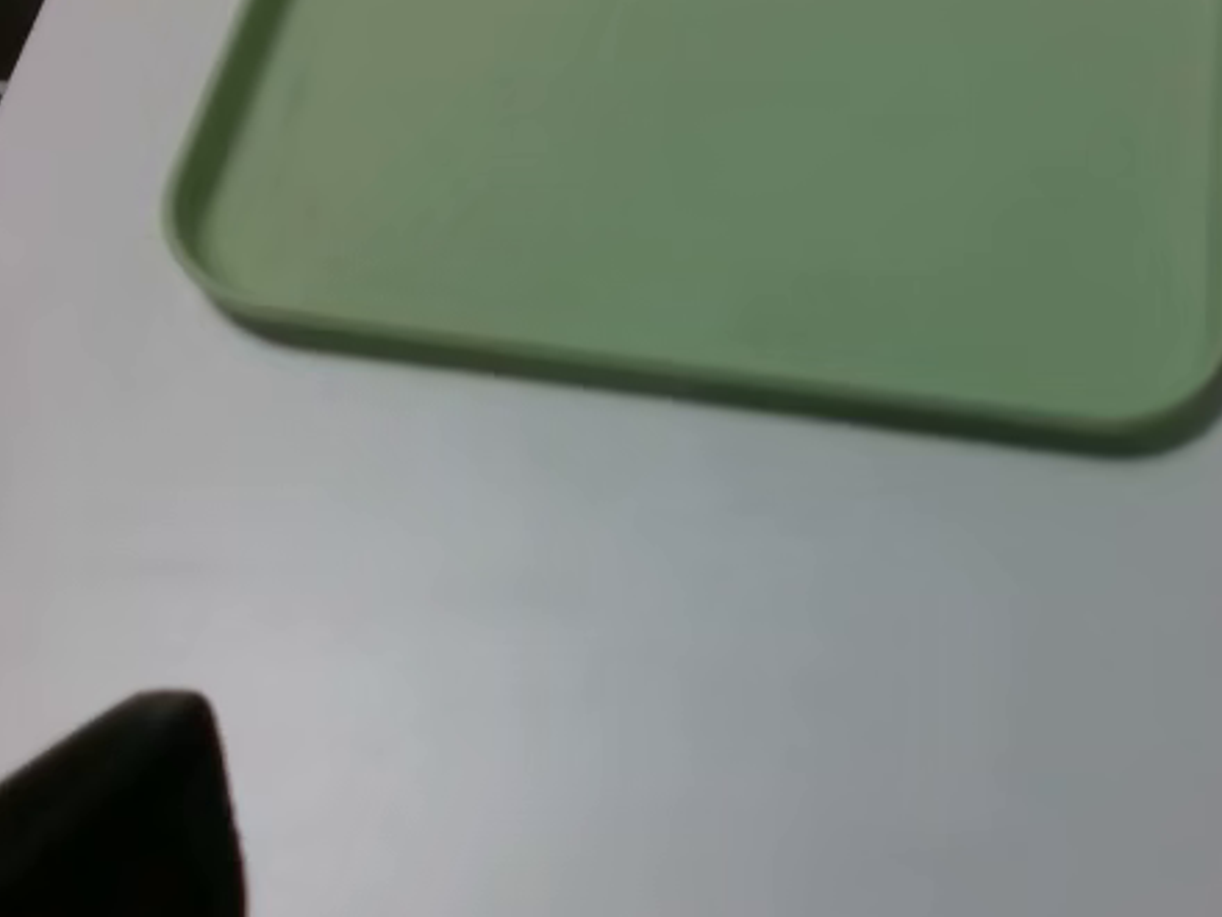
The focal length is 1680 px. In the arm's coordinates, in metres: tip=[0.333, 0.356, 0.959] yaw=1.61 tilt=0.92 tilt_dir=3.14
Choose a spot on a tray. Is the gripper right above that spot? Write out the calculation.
Tray: at (759, 54)
Where the gripper would land: below the picture
Offset right in the picture ≈ -0.017 m
Offset up in the picture ≈ 0.269 m
Picture right, in the arm's axes = (cos(yaw), sin(yaw)) = (cos(1.61), sin(1.61)) = (-0.039, 0.999)
Picture up, in the arm's axes = (-sin(yaw), cos(yaw)) = (-0.999, -0.039)
Move = offset right × picture right + offset up × picture up = -0.017 × (-0.039, 0.999) + 0.269 × (-0.999, -0.039) = (-0.268, -0.027) m
New position = tip + move = (0.333, 0.356) + (-0.268, -0.027) = (0.065, 0.329) m
Distance to move = √((-0.268)² + (-0.027)²) = 0.269 m
Lined up (within 0.02 m)? 0.269 ≥ 0.02, so no
